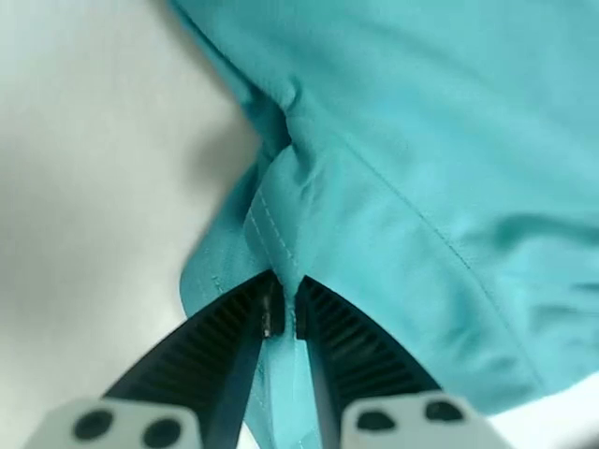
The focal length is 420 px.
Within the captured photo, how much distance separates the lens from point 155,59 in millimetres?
127

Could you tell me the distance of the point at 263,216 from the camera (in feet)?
0.430

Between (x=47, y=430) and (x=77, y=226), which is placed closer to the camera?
(x=47, y=430)

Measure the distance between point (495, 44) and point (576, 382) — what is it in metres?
0.130

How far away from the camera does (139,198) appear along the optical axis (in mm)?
137

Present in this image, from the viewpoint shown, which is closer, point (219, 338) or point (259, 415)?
point (219, 338)

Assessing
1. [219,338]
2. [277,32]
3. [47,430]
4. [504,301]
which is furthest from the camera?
[504,301]

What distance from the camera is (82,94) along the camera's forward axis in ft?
0.415

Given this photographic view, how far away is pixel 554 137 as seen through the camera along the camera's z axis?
0.466 feet

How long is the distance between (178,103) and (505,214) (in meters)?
0.115

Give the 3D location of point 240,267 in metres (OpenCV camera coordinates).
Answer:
(-0.022, 0.014, 0.138)

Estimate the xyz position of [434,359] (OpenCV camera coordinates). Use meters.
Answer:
(0.047, 0.050, 0.157)

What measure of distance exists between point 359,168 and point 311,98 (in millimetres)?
27

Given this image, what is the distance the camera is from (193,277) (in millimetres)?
142

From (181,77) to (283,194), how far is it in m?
0.047

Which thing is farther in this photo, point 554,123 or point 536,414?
point 536,414

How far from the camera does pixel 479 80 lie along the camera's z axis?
136 millimetres

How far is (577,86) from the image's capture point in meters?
0.140

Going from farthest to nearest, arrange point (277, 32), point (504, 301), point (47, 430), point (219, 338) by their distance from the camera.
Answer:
point (504, 301)
point (277, 32)
point (219, 338)
point (47, 430)

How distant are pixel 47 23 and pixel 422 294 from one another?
5.72 inches

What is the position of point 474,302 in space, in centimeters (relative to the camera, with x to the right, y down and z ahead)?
(5.9, 2.8, 15.1)

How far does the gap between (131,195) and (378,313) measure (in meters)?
0.093

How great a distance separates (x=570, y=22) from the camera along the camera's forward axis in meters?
0.137
